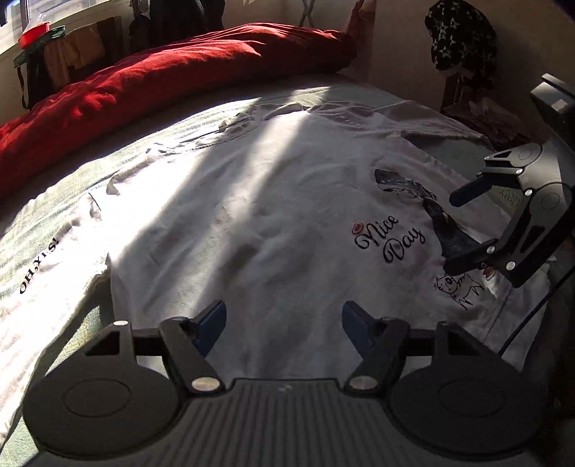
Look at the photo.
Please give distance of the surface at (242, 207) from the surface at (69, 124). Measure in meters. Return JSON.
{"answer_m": 0.462}
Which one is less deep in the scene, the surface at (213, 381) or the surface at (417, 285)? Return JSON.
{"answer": "surface at (213, 381)"}
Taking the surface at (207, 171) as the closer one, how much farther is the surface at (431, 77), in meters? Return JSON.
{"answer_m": 0.827}
